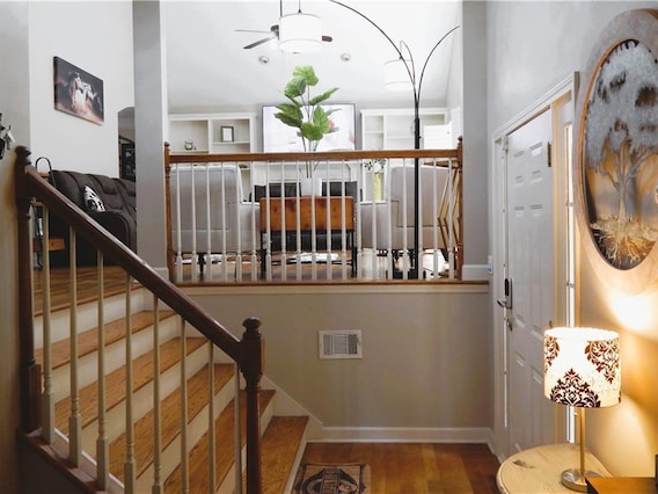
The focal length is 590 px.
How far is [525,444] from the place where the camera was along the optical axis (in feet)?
10.5

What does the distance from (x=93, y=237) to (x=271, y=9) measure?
678cm

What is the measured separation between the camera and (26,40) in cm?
232

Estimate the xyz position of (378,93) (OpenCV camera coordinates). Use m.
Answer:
(0.80, -2.51, 9.56)

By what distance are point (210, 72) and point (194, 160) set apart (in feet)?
18.2

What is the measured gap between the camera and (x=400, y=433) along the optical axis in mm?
4255

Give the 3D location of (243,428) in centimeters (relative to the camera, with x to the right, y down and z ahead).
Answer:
(-50, 106, 345)

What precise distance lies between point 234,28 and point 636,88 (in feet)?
25.2

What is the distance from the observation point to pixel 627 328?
1.89m

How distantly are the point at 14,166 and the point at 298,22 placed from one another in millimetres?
3655

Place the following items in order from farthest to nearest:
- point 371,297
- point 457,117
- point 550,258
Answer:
point 457,117, point 371,297, point 550,258

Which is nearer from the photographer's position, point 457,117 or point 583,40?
point 583,40

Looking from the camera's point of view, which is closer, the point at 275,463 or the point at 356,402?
the point at 275,463

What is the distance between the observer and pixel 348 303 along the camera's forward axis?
4.20m

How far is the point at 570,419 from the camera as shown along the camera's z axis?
2.56 m

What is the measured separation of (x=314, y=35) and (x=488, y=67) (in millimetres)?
1961

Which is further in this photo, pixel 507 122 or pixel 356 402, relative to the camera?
pixel 356 402

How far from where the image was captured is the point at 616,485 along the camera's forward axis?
1432 mm

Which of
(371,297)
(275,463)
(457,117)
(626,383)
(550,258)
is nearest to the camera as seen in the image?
(626,383)

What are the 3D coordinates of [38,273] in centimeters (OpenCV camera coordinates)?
(-232, 21, 474)

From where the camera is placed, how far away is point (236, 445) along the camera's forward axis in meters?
2.16

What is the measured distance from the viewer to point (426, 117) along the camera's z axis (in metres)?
9.75

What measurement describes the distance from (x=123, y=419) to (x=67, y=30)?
16.8 ft
